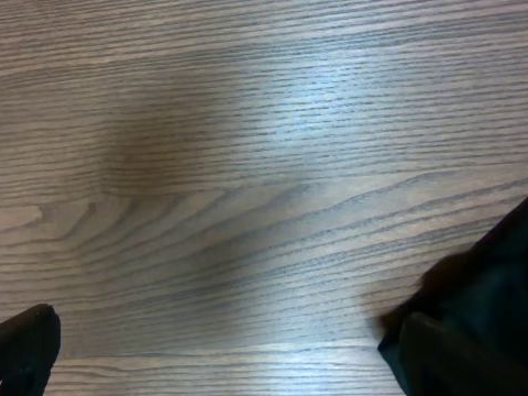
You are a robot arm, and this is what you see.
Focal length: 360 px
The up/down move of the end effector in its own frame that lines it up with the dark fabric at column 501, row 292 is 9.2 cm down.
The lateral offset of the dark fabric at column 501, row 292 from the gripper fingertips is 18.4 cm right.
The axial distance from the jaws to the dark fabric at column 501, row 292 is 11.9 cm.
